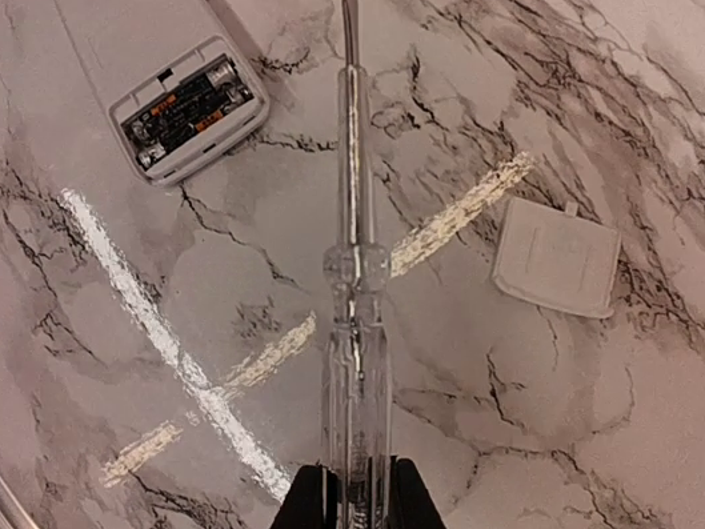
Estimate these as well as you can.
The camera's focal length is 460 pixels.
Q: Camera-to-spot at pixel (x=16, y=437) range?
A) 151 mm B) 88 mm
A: A) 151 mm
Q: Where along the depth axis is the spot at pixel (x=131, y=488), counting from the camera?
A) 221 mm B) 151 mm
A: B) 151 mm
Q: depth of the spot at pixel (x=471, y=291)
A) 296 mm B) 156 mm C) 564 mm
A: B) 156 mm
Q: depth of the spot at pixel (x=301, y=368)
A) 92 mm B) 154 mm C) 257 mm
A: B) 154 mm
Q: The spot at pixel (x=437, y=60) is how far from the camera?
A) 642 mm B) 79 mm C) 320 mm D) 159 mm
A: D) 159 mm
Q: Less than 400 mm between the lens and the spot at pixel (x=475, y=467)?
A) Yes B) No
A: A) Yes
